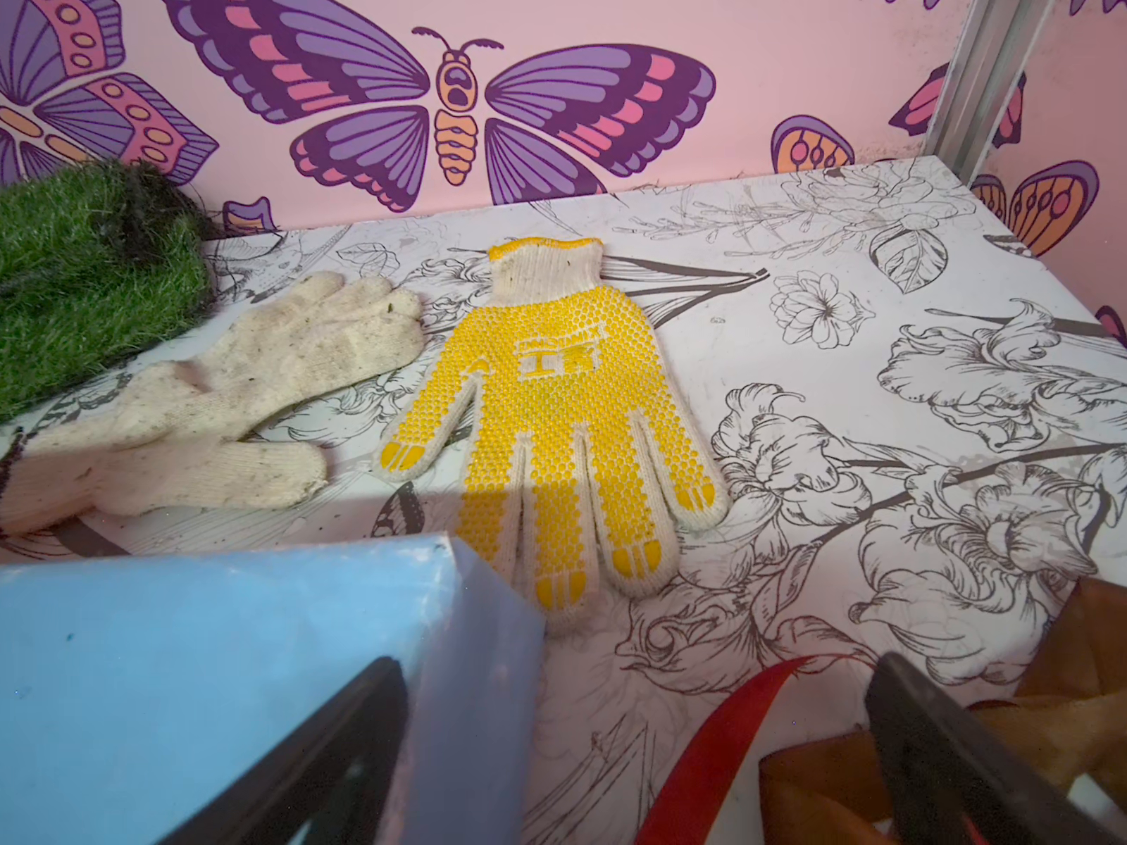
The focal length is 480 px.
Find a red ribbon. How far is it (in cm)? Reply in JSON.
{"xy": [715, 746], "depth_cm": 14.7}
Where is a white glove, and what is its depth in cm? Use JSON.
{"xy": [210, 409], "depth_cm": 25.6}
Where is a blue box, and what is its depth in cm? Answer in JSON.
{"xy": [189, 658], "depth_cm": 10.5}
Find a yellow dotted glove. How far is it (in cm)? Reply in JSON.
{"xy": [561, 424], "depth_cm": 23.3}
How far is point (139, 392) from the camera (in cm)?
25.7
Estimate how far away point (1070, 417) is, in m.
0.218
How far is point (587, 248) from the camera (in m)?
0.310
